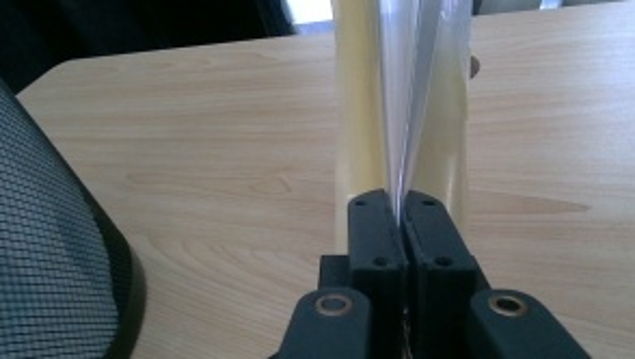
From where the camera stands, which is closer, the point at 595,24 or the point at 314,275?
the point at 314,275

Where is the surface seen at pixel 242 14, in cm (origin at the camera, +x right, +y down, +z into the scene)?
(-24.0, -54.0, 158.8)

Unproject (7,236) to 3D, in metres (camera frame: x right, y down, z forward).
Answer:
(-0.125, 0.024, 0.198)

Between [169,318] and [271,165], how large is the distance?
0.395 ft

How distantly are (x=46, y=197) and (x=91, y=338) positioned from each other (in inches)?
2.70

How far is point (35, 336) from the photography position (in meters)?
0.203

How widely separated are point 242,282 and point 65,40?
1385mm

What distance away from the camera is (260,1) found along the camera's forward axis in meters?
1.615

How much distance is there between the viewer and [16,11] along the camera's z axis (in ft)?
4.186

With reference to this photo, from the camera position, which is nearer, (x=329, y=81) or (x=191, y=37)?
(x=329, y=81)

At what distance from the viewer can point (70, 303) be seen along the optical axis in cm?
21.8

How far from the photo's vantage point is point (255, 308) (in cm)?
23.6

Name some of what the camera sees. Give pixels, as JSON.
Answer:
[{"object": "packet", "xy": [402, 115]}]

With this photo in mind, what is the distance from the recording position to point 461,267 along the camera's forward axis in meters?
0.075

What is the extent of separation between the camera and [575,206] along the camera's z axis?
21.6 cm

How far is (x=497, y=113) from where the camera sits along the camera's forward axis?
0.287 m

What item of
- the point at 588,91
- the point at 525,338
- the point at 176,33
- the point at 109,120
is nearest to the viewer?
the point at 525,338

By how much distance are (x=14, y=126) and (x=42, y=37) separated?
1.323 meters
